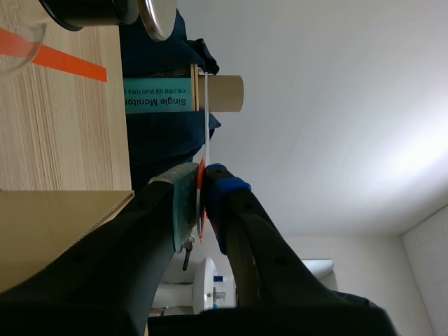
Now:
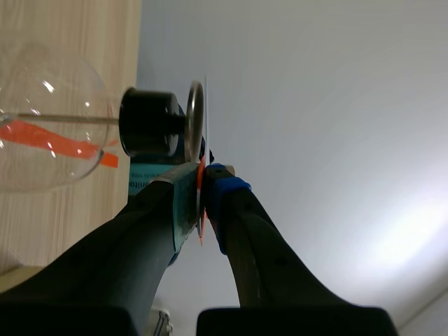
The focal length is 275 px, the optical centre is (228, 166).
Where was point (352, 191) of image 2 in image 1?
[371, 103]
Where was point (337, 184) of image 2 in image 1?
[356, 96]
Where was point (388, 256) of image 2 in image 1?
[403, 170]
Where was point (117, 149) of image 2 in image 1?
[102, 59]
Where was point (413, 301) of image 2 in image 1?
[421, 210]
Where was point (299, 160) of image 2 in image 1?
[315, 70]
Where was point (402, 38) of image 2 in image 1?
out of view
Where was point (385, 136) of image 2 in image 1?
[417, 36]
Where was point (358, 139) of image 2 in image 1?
[385, 42]
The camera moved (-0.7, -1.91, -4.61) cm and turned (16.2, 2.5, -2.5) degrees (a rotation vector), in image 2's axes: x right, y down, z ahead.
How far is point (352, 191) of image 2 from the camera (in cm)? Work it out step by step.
In image 1: (371, 103)
Lens distortion: small
With the camera's turn undone = (371, 103) rotated by (-16.2, -2.5, 2.5) degrees = (354, 188)
Shift in y = 188 - 191 = -3 px, too small to triangulate
Depth by eye ≈ 126.4 cm
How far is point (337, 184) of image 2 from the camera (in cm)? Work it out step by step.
In image 1: (356, 96)
Lens distortion: small
With the camera's turn undone = (356, 96) rotated by (-16.2, -2.5, 2.5) degrees = (340, 181)
Shift in x = 340 - 337 = 3 px, too small to triangulate
Depth by eye ≈ 123.9 cm
